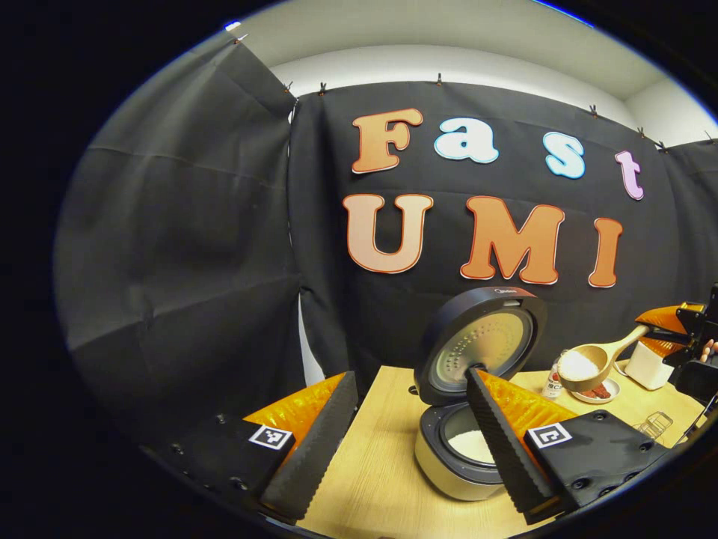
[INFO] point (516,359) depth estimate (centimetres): 35
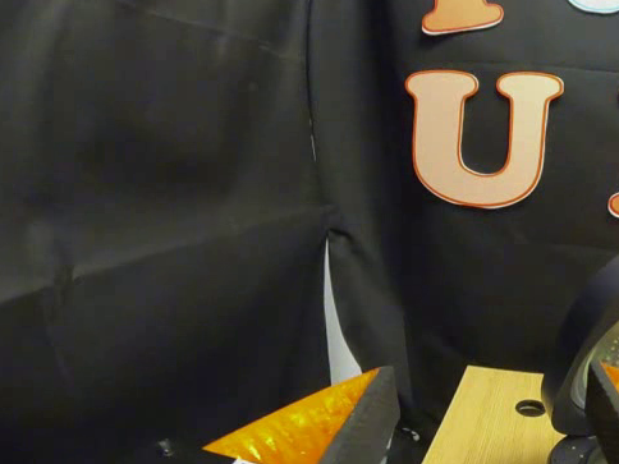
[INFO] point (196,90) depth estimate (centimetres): 67
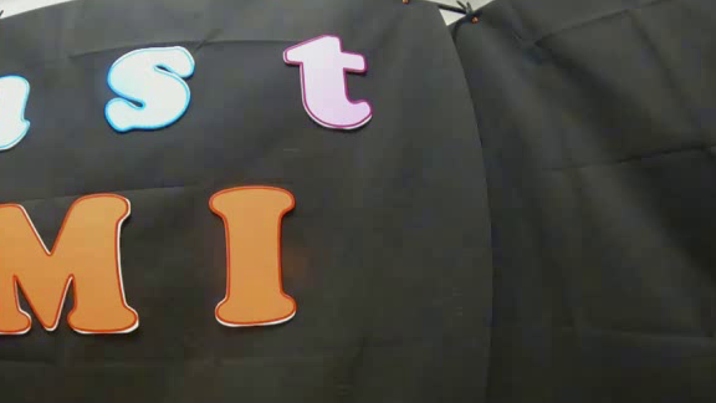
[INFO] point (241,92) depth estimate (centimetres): 81
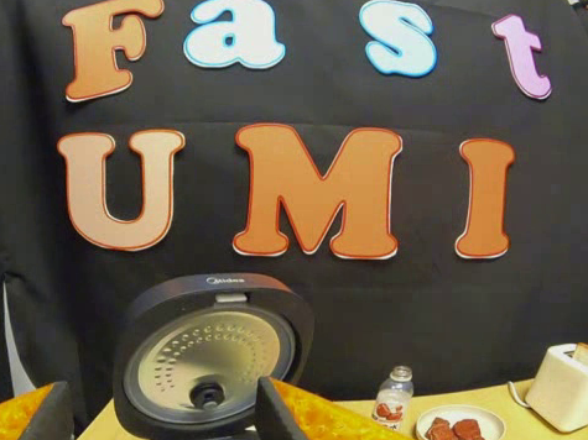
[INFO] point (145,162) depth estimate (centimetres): 84
